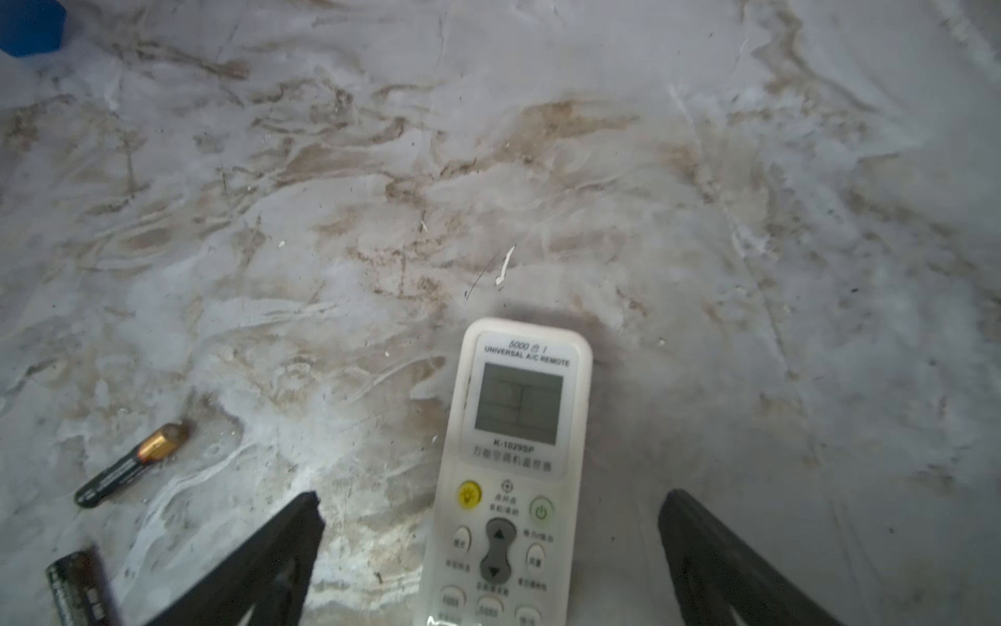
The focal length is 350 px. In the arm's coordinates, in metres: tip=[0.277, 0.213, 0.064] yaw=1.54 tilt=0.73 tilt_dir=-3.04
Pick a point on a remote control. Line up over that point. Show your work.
Remote control: at (495, 577)
Where the gripper would land: (499, 485)
Error right in the picture ≈ -0.001 m
Error up in the picture ≈ -0.027 m
Picture right, in the arm's axes = (cos(yaw), sin(yaw)) = (cos(1.54), sin(1.54)) = (0.031, 1.000)
Picture up, in the arm's axes = (-sin(yaw), cos(yaw)) = (-1.000, 0.031)
Move = error right × picture right + error up × picture up = -0.001 × (0.031, 1.000) + (-0.027) × (-1.000, 0.031) = (0.027, -0.002) m
New position = tip + move = (0.277, 0.213) + (0.027, -0.002) = (0.304, 0.211) m
Distance to move = √(0.027² + (-0.002)²) = 0.027 m
Lined up to begin with (within 0.02 m)? 0.027 ≥ 0.02, so no
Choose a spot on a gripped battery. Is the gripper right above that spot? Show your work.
Gripped battery: at (168, 437)
Where the gripper would land: (499, 485)
Error right in the picture ≈ -0.142 m
Error up in the picture ≈ 0.015 m
Picture right, in the arm's axes = (cos(yaw), sin(yaw)) = (cos(1.54), sin(1.54)) = (0.031, 1.000)
Picture up, in the arm's axes = (-sin(yaw), cos(yaw)) = (-1.000, 0.031)
Move = error right × picture right + error up × picture up = -0.142 × (0.031, 1.000) + 0.015 × (-1.000, 0.031) = (-0.019, -0.142) m
New position = tip + move = (0.277, 0.213) + (-0.019, -0.142) = (0.258, 0.071) m
Distance to move = √((-0.019)² + (-0.142)²) = 0.143 m
Lined up (within 0.02 m)? 0.143 ≥ 0.02, so no
